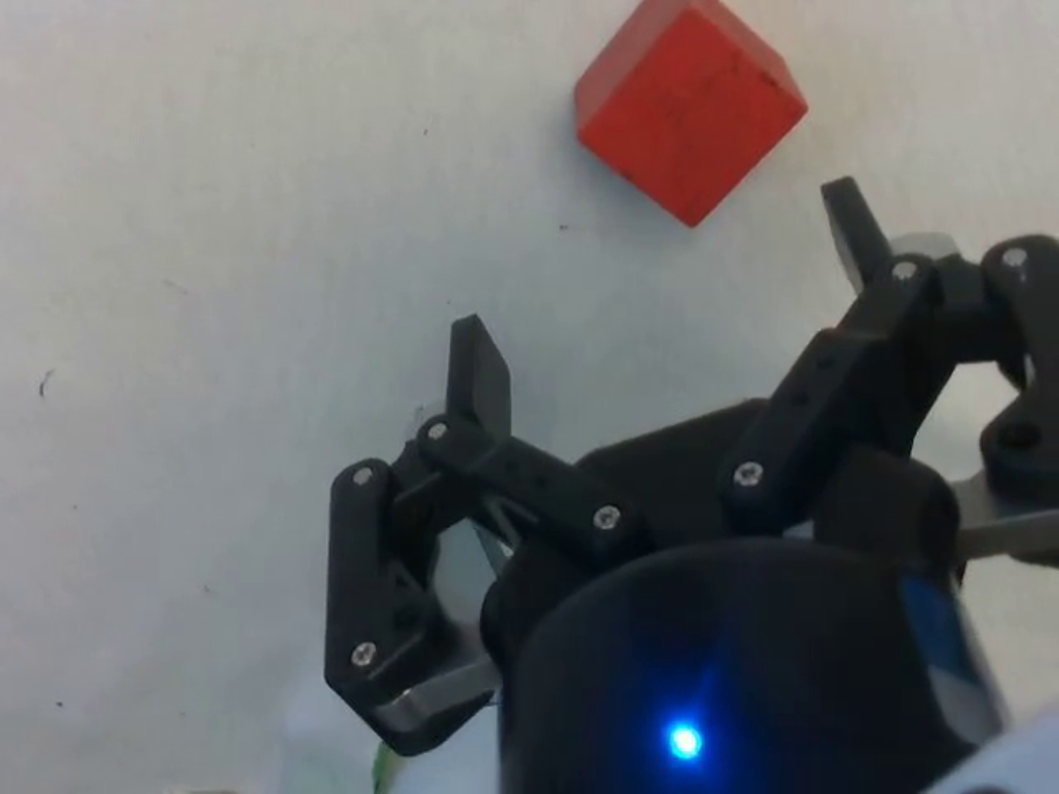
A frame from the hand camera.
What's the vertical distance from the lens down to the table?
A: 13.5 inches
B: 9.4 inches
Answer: A
